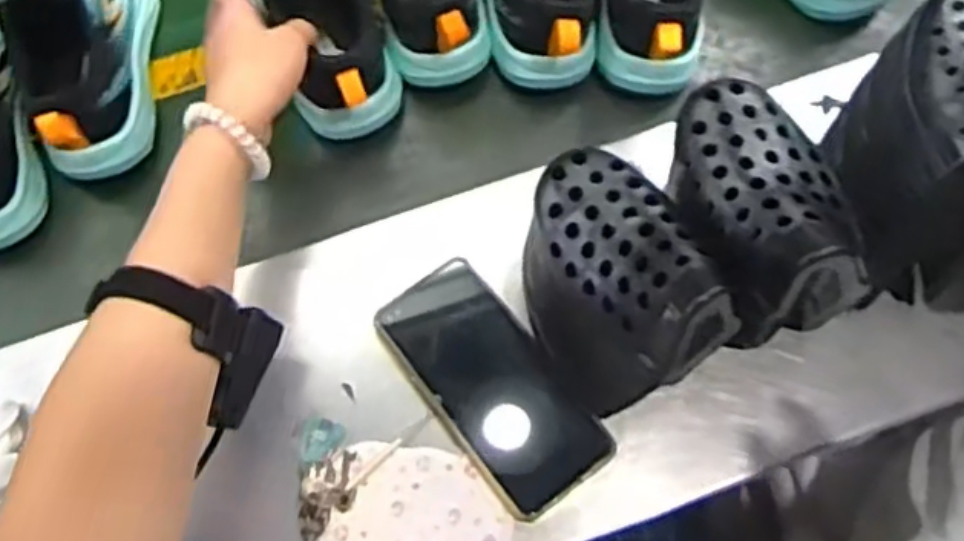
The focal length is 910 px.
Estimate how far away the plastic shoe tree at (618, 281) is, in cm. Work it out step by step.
Endpoints: (546, 165), (682, 378)
Physical size: about 14.2 cm
Size in pixels = sqrt((682 - 546)^2 + (378 - 165)^2) = 253 px
Distance from the camera = focal length * physical size / size in pixels = 910 * 14.2 / 253 = 51.1 cm
